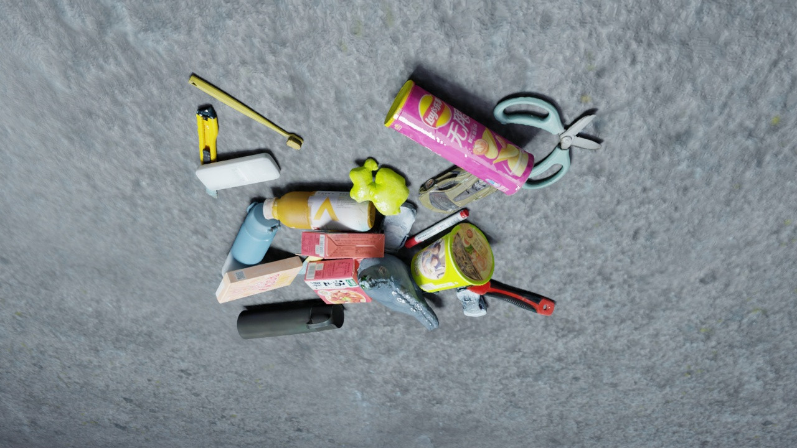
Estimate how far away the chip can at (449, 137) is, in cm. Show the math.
Edge pixels: (393, 100), (529, 177)
Real size parallel to the image plane ≈ 22.0 cm
Size in the image = √((529 - 393)² + (177 - 100)²) = 156 px
Focal length ≈ 570 px
Depth = focal length × real size / size in the image = 570 × 22.0 / 156 = 80.4 cm
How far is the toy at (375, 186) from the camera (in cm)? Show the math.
Edge pixels: (350, 171), (404, 201)
Real size parallel to the image plane ≈ 10.2 cm
Size in the image = √((404 - 350)² + (201 - 171)²) = 62 px
Depth = focal length × real size / size in the image = 570 × 10.2 / 62 = 93.8 cm
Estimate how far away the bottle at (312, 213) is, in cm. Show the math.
Edge pixels: (262, 208), (376, 212)
Real size parallel to the image plane ≈ 19.5 cm
Size in the image = √((376 - 262)² + (212 - 208)²) = 114 px
Depth = focal length × real size / size in the image = 570 × 19.5 / 114 = 97.5 cm
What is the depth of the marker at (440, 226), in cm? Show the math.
Edge pixels: (404, 246), (469, 211)
Real size parallel to the image plane ≈ 13.1 cm
Size in the image = √((469 - 404)² + (246 - 211)²) = 74 px
Depth = focal length × real size / size in the image = 570 × 13.1 / 74 = 100.9 cm
